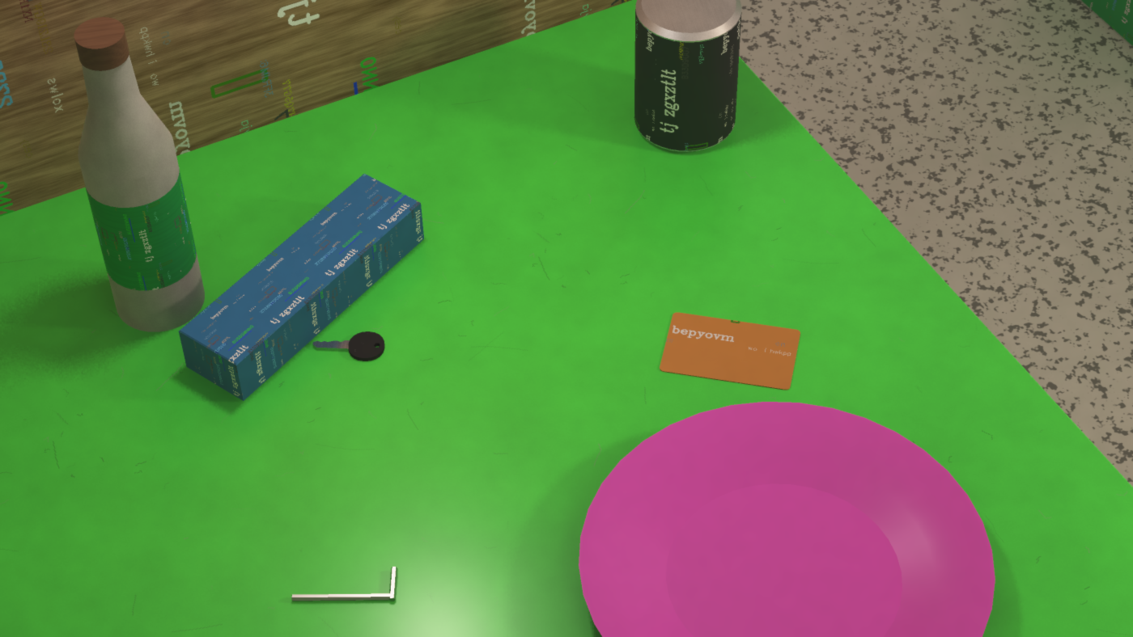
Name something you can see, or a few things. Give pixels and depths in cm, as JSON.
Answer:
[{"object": "card", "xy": [730, 351], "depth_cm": 136.5}, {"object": "bottle", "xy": [134, 189], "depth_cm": 129.2}]

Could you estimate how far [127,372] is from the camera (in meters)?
1.361

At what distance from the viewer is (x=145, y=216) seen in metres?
1.310

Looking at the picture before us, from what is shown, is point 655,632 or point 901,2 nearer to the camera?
point 655,632

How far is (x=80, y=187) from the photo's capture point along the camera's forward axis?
1.482m

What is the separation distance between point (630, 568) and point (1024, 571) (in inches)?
9.29

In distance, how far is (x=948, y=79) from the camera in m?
2.732

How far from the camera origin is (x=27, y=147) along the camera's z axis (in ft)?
4.713

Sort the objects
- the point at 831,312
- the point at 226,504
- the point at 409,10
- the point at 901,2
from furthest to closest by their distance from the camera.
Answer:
the point at 901,2 > the point at 409,10 > the point at 831,312 > the point at 226,504

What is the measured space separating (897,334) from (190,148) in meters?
0.528

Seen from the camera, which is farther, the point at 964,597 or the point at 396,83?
the point at 396,83

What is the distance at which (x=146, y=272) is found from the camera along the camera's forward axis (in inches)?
52.93

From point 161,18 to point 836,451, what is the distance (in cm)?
54.6

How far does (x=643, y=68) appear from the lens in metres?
1.459

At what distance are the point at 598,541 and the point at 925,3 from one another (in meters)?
1.766

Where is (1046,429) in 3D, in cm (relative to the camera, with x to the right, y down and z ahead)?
(30.5, 7.1, 131.5)

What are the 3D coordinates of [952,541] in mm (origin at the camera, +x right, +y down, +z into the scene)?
(230, 133, 1237)

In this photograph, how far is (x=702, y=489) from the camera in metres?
1.278
